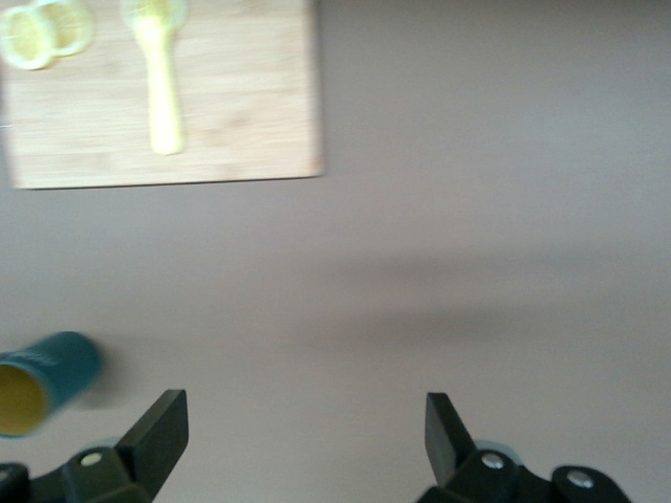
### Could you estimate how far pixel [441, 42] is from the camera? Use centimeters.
That's 45.2 centimeters.

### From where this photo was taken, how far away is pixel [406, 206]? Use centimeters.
47.9 centimeters.

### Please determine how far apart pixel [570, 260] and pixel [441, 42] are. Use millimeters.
Just about 302 millimeters.

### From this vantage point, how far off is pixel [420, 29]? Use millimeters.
About 449 millimeters.

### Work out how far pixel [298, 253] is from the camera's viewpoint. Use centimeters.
Maybe 48.2 centimeters.

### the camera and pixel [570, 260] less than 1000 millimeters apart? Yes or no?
yes

